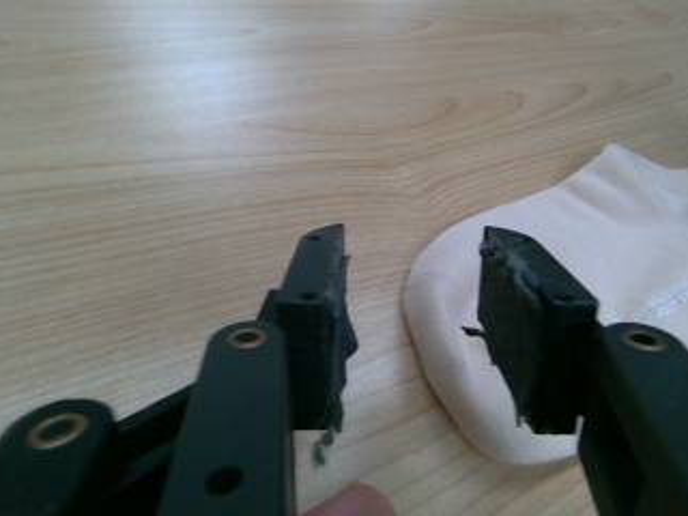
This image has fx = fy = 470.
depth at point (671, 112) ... 25.5 cm
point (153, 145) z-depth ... 15.8 cm
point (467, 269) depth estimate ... 14.7 cm
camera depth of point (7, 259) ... 12.5 cm
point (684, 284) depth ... 17.5 cm
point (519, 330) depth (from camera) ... 8.1 cm
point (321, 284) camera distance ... 7.9 cm
